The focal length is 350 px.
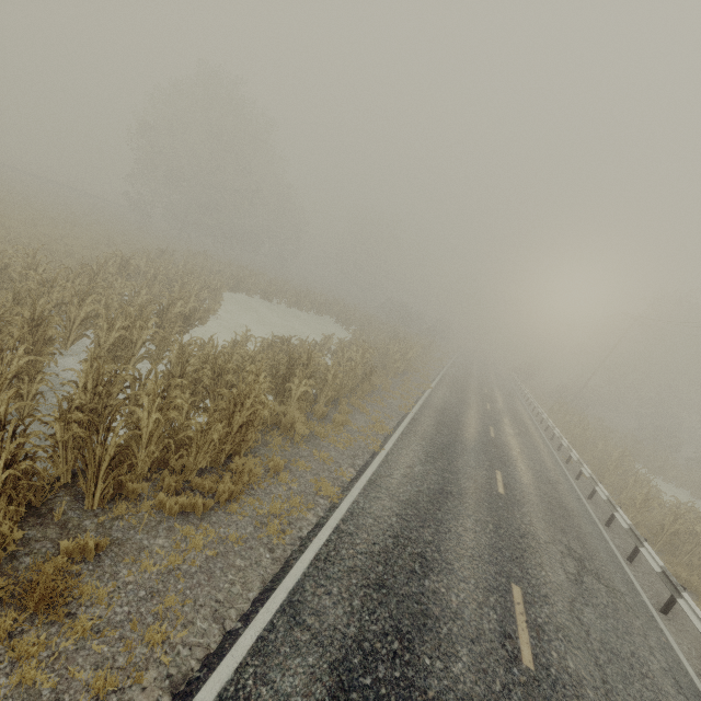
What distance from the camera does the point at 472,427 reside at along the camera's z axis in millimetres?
16375

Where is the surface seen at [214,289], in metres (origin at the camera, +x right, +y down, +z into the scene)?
(-7.18, -3.20, 18.45)

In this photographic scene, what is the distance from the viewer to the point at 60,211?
25.7 m

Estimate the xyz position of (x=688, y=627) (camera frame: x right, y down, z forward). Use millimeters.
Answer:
(8270, 6769, 8578)

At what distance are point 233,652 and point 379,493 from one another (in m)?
4.68

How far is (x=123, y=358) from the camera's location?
9.98m

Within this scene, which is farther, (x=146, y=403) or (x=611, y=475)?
(x=611, y=475)

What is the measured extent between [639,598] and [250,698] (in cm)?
973

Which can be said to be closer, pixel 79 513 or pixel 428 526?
pixel 79 513

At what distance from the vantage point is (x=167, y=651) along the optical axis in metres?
3.92

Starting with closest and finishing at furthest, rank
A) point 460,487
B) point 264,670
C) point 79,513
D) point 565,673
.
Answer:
point 264,670, point 79,513, point 565,673, point 460,487

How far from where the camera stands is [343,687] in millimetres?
4074

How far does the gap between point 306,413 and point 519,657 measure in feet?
24.8

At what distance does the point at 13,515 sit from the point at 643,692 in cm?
972

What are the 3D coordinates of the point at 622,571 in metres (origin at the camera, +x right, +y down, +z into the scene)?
(7.37, 5.98, 9.49)

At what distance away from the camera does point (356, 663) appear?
173 inches

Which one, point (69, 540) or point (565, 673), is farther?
point (565, 673)

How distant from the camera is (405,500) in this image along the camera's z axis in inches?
329

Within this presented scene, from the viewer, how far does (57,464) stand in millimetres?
5426

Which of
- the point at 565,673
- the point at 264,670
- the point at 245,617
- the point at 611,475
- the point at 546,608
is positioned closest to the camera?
the point at 264,670
